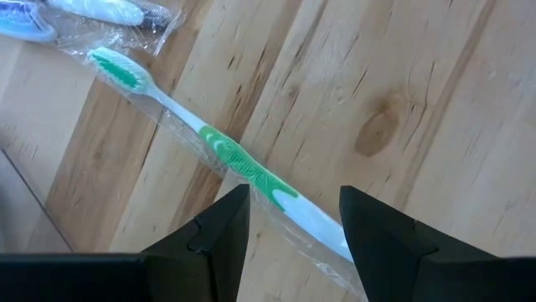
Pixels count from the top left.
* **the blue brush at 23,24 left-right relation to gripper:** left
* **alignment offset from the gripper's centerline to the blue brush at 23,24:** 14 cm to the left; 7 cm up
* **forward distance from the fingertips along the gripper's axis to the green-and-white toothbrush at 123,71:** 5 cm
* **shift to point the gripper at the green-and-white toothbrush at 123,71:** 9 cm to the left; 5 cm up
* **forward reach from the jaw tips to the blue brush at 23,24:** 6 cm
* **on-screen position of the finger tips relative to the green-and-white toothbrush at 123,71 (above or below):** below
